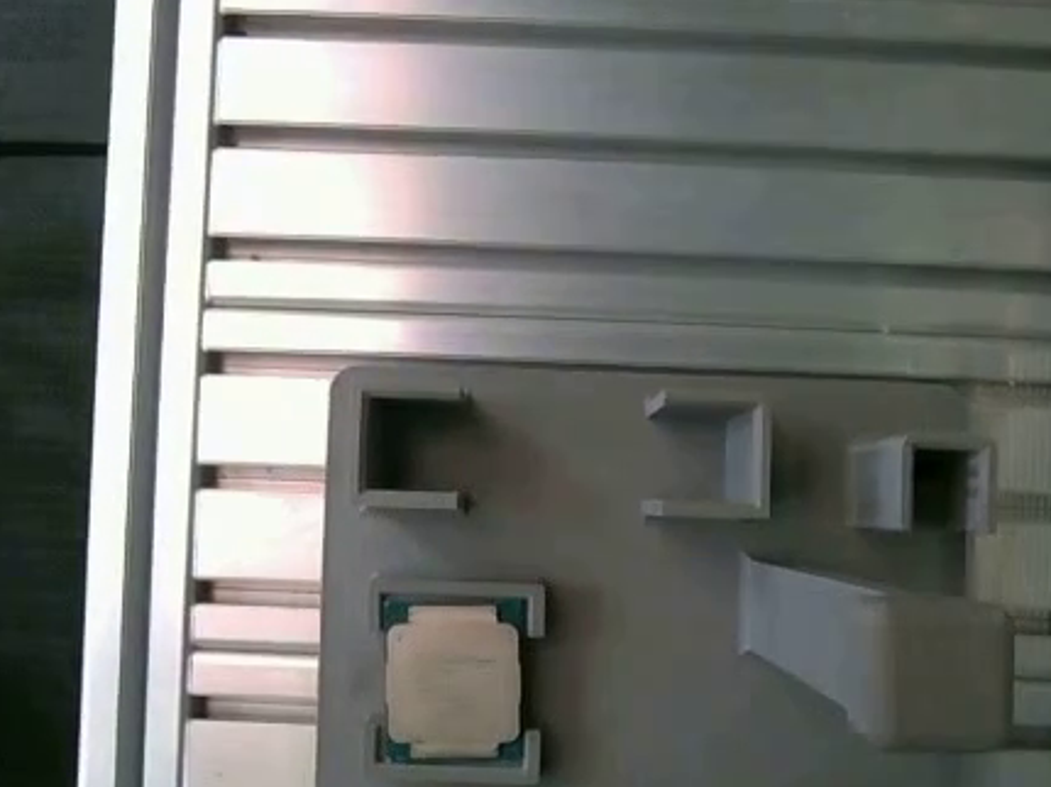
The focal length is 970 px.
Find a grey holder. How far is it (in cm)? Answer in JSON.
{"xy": [915, 666], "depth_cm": 18.8}
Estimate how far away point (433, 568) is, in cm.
32.9
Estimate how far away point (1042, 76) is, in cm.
33.9
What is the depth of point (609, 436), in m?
0.330
